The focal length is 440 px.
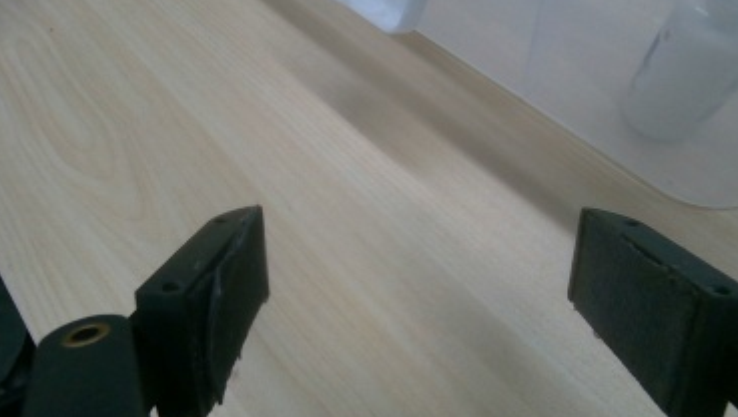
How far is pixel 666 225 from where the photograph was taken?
157 millimetres

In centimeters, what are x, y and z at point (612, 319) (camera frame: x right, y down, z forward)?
(4.9, 2.2, 8.6)

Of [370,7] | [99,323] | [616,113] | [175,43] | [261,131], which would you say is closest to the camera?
[99,323]

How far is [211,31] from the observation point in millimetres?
227

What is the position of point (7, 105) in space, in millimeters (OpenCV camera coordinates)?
(-191, -55, 232)

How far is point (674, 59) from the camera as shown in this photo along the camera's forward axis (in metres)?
0.135

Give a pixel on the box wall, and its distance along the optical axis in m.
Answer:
(514,23), 0.199 m

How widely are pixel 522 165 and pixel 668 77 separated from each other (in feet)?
0.185

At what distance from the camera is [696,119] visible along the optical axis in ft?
0.503

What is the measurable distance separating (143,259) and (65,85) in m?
0.118

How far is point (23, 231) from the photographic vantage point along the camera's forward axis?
200mm

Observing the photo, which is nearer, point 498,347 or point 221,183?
point 498,347

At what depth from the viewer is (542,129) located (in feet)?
0.583

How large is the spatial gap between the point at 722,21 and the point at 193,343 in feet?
0.515

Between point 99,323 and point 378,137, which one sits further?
point 378,137

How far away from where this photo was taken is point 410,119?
0.620 ft

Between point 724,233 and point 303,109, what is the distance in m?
0.173

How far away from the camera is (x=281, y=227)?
18.0 cm
